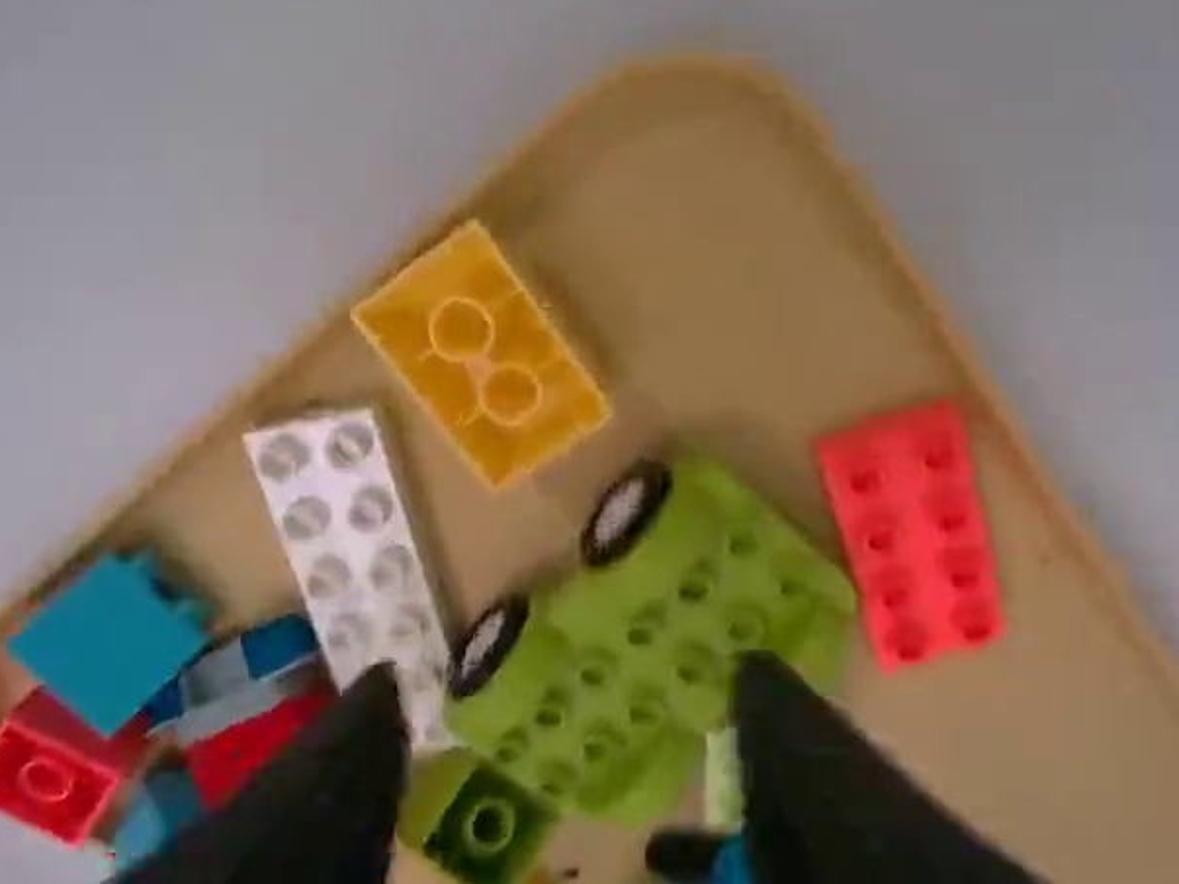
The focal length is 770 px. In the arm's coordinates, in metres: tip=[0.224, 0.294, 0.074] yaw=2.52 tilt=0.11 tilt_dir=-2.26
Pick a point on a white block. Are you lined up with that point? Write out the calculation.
White block: pixel (350, 554)
Going straight down, the gripper lands at: (569, 462)
Gap right in the image ≈ -0.055 m
Gap up in the image ≈ -0.032 m
Image right, in the arm's axes = (cos(yaw), sin(yaw)) = (cos(2.52), sin(2.52)) = (-0.813, 0.582)
Image up, in the arm's axes = (-sin(yaw), cos(yaw)) = (-0.582, -0.813)
Move = gap right * image right + gap up * image up = -0.055 * (-0.813, 0.582) + (-0.032) * (-0.582, -0.813) = (0.063, -0.006) m
Goal = tip + move = (0.224, 0.294) + (0.063, -0.006) = (0.287, 0.288) m
Distance to move = sqrt(0.063^2 + (-0.006)^2) = 0.063 m
Lined up (within 0.02 m)? 0.063 >= 0.02, so no
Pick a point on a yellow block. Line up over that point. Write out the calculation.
Yellow block: pixel (483, 356)
Going straight down, the gripper lands at: (569, 462)
Gap right in the image ≈ -0.018 m
Gap up in the image ≈ 0.023 m
Image right, in the arm's axes = (cos(yaw), sin(yaw)) = (cos(2.52), sin(2.52)) = (-0.813, 0.582)
Image up, in the arm's axes = (-sin(yaw), cos(yaw)) = (-0.582, -0.813)
Move = gap right * image right + gap up * image up = -0.018 * (-0.813, 0.582) + 0.023 * (-0.582, -0.813) = (0.001, -0.029) m
Goal = tip + move = (0.224, 0.294) + (0.001, -0.029) = (0.225, 0.265) m
Distance to move = sqrt(0.001^2 + (-0.029)^2) = 0.029 m
Lined up already (within 0.02 m)? 0.029 >= 0.02, so no
